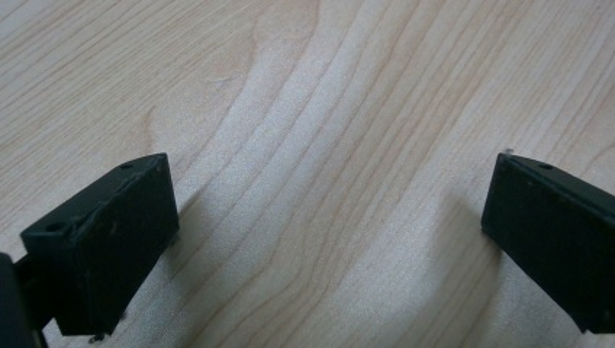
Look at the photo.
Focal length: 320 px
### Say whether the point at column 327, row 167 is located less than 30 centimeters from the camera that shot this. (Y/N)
Y

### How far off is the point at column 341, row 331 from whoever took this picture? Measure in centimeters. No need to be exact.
Around 12 centimeters.

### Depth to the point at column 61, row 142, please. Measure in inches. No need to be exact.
Its depth is about 5 inches.

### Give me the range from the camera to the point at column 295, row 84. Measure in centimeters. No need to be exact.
Looks like 15 centimeters.

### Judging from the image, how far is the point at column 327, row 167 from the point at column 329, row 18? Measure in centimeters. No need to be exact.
About 8 centimeters, straight-line.

